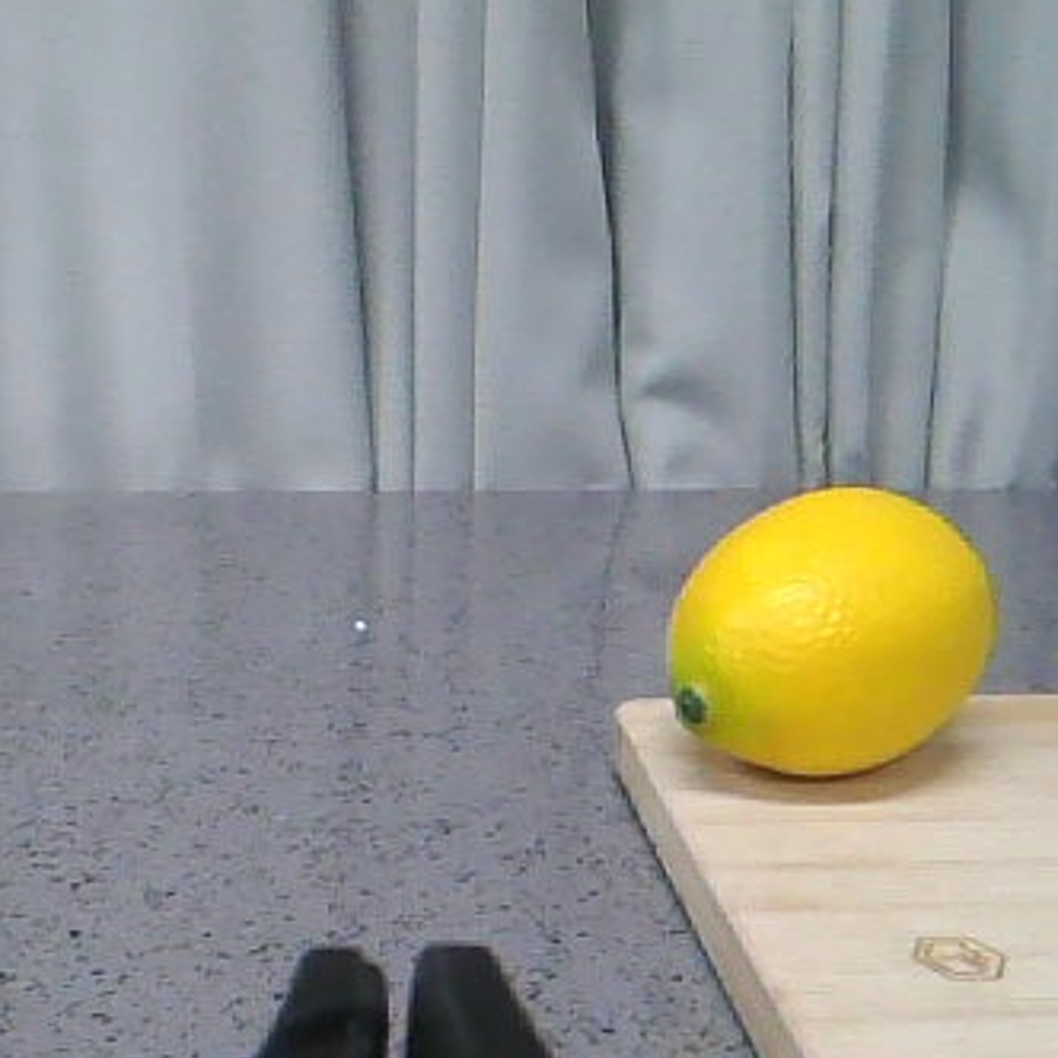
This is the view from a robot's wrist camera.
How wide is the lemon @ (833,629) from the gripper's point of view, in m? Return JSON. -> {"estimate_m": 0.076}
